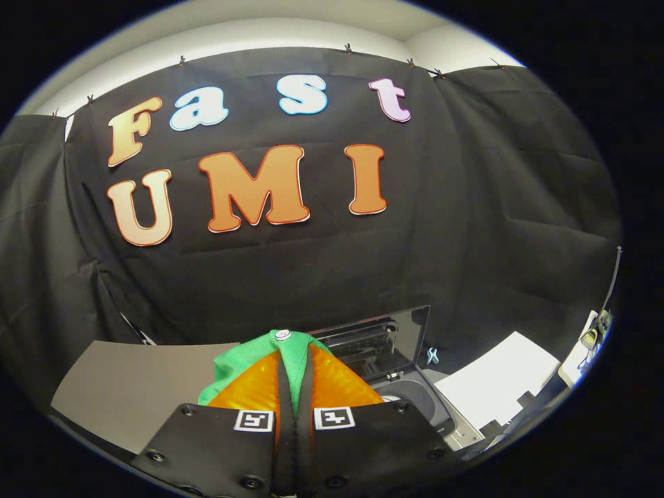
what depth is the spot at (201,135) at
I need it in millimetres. 635
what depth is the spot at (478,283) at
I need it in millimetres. 1004
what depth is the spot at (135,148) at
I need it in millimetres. 545
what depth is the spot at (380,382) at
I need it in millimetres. 474
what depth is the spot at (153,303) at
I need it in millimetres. 809
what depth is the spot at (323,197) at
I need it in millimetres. 830
